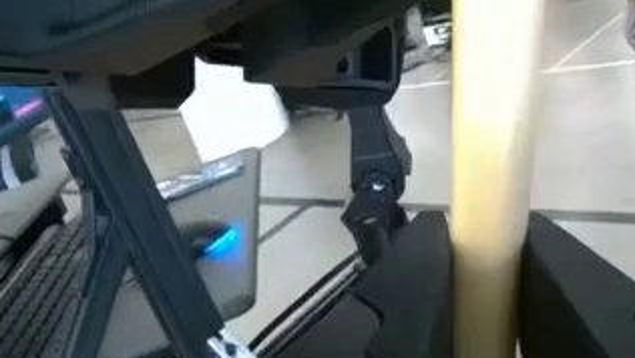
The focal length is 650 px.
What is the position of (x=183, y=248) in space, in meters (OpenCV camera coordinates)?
(-0.101, 0.053, 0.535)

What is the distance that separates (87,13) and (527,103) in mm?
67

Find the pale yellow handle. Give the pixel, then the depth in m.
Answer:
(481, 332), 0.091 m

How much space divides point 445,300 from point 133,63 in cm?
6.6

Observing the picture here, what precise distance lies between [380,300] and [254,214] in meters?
0.854

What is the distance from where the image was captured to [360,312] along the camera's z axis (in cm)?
7.2

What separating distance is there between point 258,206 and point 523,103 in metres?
0.881

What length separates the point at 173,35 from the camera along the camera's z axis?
10.4cm

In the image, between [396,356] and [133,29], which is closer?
[396,356]

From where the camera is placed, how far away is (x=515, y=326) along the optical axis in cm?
9.5

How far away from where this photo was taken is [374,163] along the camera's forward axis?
684mm

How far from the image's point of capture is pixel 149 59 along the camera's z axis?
0.112 meters

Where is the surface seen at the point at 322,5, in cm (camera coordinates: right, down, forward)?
(0.1, -3.4, 12.5)

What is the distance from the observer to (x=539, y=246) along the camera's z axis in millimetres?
87

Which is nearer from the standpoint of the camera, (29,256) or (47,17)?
(47,17)

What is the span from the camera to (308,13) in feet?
0.419

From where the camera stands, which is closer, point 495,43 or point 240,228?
point 495,43

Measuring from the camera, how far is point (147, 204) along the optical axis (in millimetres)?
508
